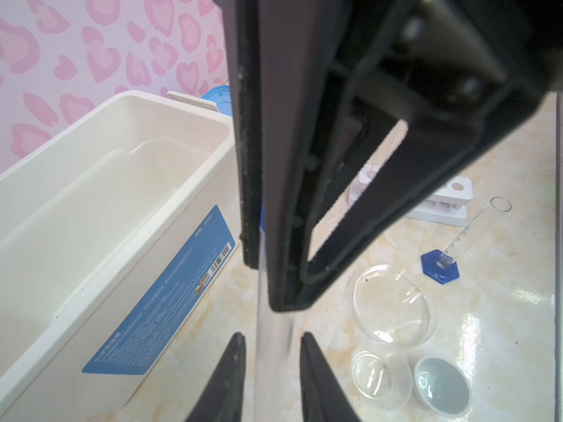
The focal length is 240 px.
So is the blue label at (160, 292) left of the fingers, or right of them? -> left
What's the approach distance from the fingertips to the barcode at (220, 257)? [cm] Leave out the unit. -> 20.3
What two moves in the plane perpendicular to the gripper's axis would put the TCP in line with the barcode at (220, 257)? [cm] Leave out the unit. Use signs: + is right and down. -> -6.6, 11.3
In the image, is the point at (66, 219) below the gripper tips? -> no
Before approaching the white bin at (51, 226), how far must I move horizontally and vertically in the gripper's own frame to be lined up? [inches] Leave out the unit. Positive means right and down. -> -11.5, 2.9
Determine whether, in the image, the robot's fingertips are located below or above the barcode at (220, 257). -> below
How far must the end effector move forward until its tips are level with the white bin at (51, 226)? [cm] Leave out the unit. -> 21.8
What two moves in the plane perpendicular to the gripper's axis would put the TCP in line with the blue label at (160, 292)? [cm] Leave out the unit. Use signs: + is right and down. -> -11.0, 9.2
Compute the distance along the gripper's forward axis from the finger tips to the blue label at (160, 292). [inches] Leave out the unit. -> 4.8
